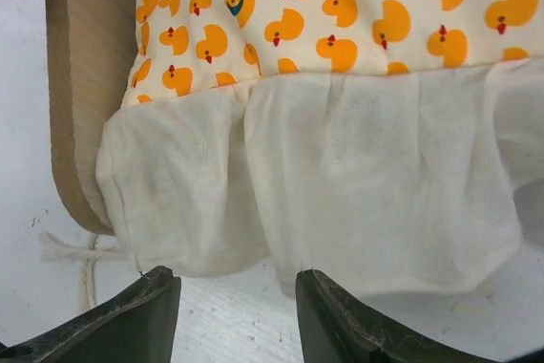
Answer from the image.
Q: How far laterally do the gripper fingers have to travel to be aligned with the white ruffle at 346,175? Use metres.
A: 0.043 metres to the right.
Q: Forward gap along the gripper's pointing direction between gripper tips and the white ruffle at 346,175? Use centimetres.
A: 3.6 centimetres.
